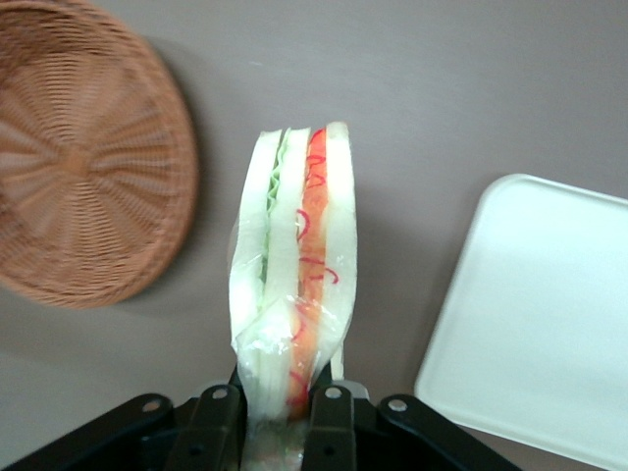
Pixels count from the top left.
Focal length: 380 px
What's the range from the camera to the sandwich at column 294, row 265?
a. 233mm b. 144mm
b
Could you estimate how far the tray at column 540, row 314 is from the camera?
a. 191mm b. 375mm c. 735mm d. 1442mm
b
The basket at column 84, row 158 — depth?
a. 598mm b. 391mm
b
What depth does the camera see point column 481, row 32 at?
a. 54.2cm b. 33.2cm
b
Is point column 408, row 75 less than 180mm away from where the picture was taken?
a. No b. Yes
a
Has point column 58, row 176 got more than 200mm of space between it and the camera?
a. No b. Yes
b
